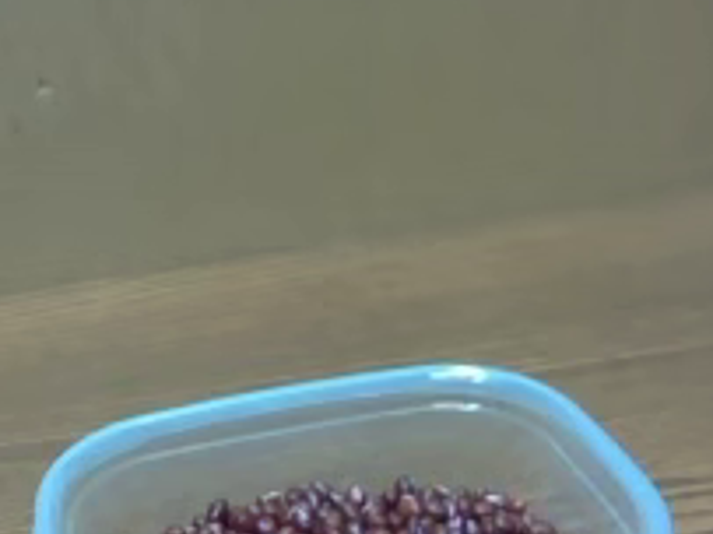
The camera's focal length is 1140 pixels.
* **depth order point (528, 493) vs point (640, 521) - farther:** point (528, 493)
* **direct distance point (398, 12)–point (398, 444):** 30.9 centimeters
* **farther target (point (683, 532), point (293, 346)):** point (293, 346)
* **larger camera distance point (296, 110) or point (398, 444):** point (296, 110)
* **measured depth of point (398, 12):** 61.2 centimeters
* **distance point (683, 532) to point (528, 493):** 8.2 centimeters
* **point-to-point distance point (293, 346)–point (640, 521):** 26.2 centimeters
